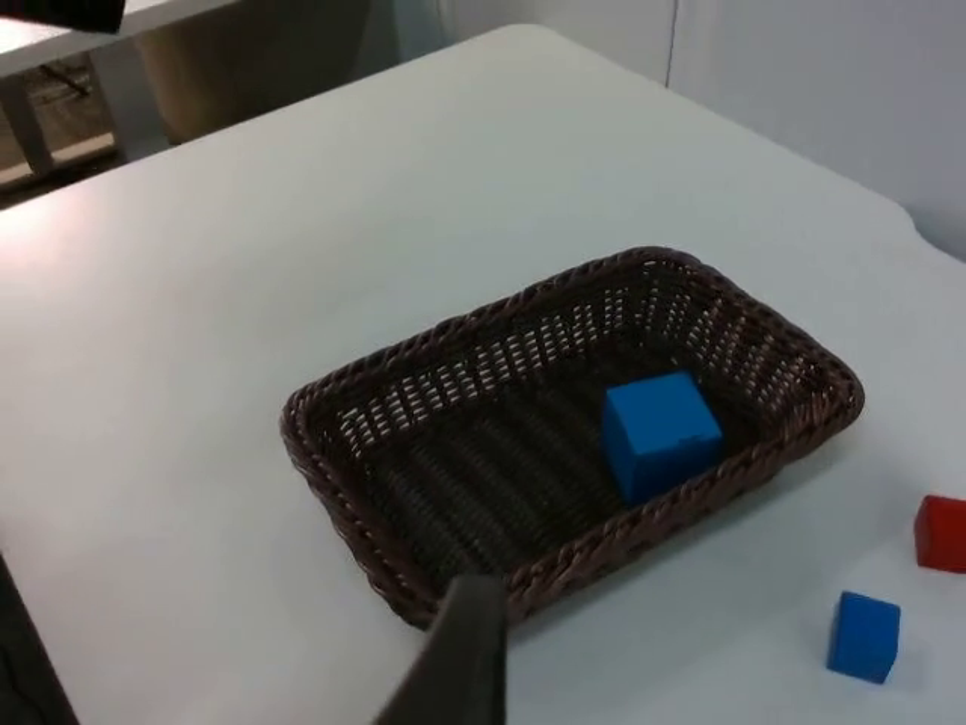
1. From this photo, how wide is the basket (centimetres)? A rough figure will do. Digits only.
18
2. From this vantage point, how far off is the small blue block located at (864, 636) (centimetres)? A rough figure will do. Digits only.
45
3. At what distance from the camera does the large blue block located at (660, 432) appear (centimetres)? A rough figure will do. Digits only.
50
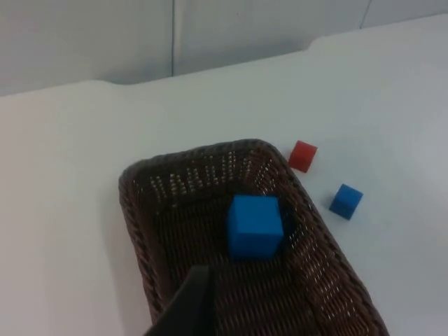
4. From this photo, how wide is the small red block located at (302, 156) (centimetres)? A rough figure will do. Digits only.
3
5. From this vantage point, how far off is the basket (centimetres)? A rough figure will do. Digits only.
44
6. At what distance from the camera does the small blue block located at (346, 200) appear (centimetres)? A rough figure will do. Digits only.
53
